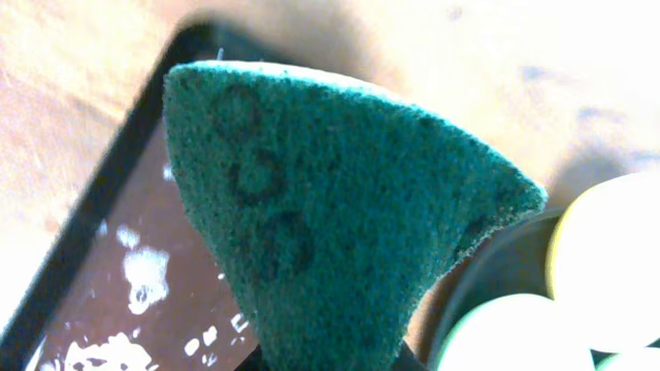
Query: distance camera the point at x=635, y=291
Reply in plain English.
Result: The point at x=635, y=291 is at a depth of 36.3 cm.
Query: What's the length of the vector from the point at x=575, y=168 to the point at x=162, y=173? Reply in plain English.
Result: From the point at x=575, y=168 to the point at x=162, y=173 it is 42.5 cm.
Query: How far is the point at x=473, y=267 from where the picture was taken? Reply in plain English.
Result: In this image, the depth of the point at x=473, y=267 is roughly 31.2 cm.
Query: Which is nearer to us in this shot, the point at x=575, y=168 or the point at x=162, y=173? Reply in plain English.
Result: Of the point at x=575, y=168 and the point at x=162, y=173, nearest the camera position is the point at x=162, y=173.
